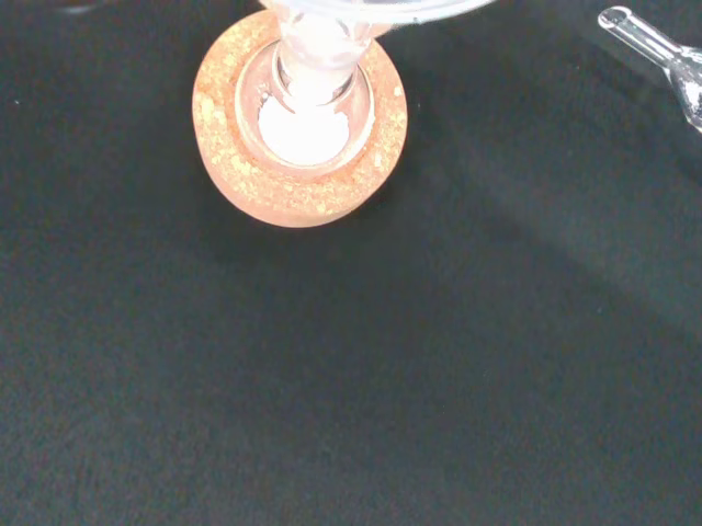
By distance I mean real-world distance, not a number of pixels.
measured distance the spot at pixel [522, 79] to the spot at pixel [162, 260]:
171 millimeters.
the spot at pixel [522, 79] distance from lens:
294 millimeters.
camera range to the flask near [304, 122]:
241 millimeters.
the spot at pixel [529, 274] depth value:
287 millimeters.
